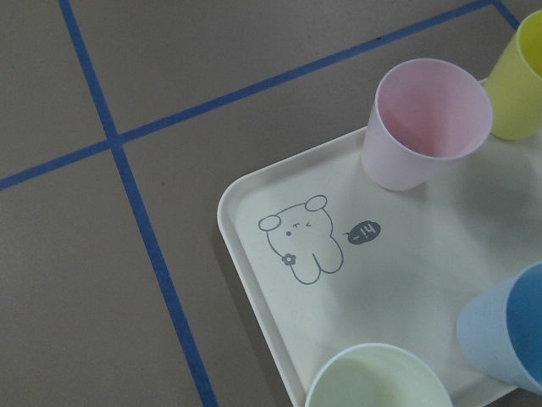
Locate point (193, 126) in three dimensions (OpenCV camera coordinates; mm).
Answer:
(-68, -69, 346)

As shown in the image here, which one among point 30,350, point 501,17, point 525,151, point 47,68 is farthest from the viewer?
point 501,17

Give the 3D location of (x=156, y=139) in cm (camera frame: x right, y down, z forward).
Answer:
(-10.0, -5.7, 34.1)

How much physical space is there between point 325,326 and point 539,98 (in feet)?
0.728

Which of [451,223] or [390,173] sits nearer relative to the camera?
[390,173]

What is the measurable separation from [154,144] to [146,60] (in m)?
0.090

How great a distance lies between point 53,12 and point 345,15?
0.289 m

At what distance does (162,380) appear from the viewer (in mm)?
277

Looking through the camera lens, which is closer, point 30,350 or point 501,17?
point 30,350

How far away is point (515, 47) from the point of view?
0.274 metres

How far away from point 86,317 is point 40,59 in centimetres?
24.6

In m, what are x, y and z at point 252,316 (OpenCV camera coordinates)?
(-0.014, 0.082, 0.292)

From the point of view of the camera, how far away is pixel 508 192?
0.326 metres

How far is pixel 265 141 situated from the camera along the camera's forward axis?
34.2 centimetres

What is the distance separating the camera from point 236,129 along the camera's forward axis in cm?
34.5

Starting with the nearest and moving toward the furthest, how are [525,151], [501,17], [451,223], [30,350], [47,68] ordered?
[30,350] → [451,223] → [525,151] → [47,68] → [501,17]

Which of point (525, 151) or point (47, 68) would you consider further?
point (47, 68)

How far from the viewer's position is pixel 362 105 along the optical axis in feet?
1.164

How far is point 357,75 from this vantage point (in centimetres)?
36.6

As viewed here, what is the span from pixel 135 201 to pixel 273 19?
223 millimetres

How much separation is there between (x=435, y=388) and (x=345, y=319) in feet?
0.293

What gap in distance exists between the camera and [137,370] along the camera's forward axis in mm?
279

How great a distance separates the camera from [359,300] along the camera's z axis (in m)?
0.296
